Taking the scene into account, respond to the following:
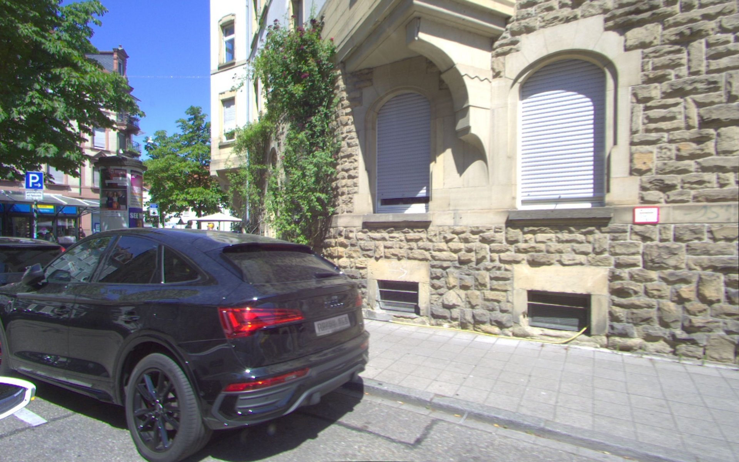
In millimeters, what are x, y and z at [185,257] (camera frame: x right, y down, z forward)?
(-1396, 140, 2861)

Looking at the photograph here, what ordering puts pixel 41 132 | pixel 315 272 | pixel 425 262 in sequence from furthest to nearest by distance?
1. pixel 41 132
2. pixel 425 262
3. pixel 315 272

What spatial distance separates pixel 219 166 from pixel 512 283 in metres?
16.2

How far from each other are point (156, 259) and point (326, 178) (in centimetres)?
455

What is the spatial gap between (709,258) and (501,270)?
7.64 feet

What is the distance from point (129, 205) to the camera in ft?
45.7

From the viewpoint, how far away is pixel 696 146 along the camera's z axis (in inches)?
175

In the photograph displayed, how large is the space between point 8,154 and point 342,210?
9.64m

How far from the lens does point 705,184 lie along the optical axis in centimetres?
440

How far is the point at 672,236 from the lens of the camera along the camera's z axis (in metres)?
4.53

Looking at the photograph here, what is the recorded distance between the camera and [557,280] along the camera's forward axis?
204 inches

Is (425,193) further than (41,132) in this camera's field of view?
No

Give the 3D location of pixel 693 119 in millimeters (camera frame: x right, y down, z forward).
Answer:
(3808, -1341, 4454)

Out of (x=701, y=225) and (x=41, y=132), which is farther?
(x=41, y=132)

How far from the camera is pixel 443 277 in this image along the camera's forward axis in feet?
19.5

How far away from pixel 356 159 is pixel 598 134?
377 centimetres

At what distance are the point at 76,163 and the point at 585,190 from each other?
1232 cm

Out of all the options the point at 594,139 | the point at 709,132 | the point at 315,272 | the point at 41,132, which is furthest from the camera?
the point at 41,132

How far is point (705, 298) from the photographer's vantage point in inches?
172

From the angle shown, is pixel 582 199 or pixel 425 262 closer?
pixel 582 199

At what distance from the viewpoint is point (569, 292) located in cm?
509

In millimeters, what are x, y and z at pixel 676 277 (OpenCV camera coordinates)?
(3638, 443, 4491)

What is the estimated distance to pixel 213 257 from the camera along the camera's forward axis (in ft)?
9.16
